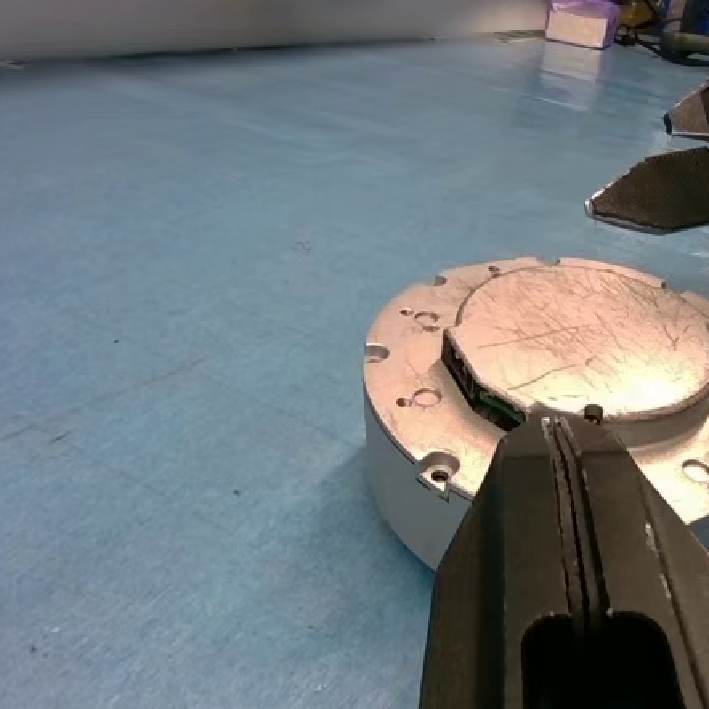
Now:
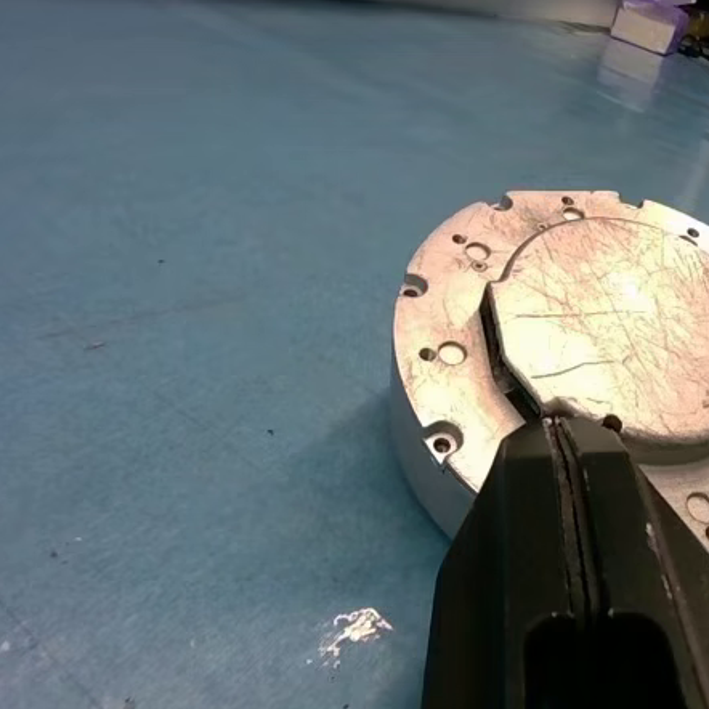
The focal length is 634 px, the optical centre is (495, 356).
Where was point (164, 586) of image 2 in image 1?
[144, 660]
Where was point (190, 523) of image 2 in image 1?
[164, 595]
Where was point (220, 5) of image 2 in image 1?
[153, 75]
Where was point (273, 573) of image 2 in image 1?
[249, 630]
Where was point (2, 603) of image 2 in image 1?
out of view
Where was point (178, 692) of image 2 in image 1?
out of view
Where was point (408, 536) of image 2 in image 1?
[378, 572]
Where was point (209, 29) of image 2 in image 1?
[144, 101]
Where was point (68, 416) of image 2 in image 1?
[36, 510]
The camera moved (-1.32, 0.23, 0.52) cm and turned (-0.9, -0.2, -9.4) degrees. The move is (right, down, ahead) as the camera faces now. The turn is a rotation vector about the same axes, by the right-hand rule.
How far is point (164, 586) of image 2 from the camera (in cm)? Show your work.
Match in image 1: (144, 660)
Lens distortion: small
Corrected for the turn = (144, 660) rotated by (0.9, 0.2, 9.4) degrees = (105, 587)
Parallax in x = 105 - 164 = -59 px
Pixels from centre = 105 - 495 = -390 px
Depth = (focal length * move right - pixels from centre * move ahead) / parallax = (634 * (-1.32) - (-390) * 0.52) / (-59) = (-836.88 - (-202.8)) / (-59) = -634.08 / (-59) = 10.7 cm
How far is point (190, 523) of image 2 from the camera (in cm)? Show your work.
Match in image 1: (164, 595)
Lens distortion: small
Corrected for the turn = (164, 595) rotated by (0.9, 0.2, 9.4) degrees = (135, 527)
Parallax in x = 135 - 190 = -55 px
Pixels from centre = 135 - 495 = -360 px
Depth = (focal length * move right - pixels from centre * move ahead) / parallax = (634 * (-1.32) - (-360) * 0.52) / (-55) = (-836.88 - (-187.2)) / (-55) = -649.68 / (-55) = 11.8 cm
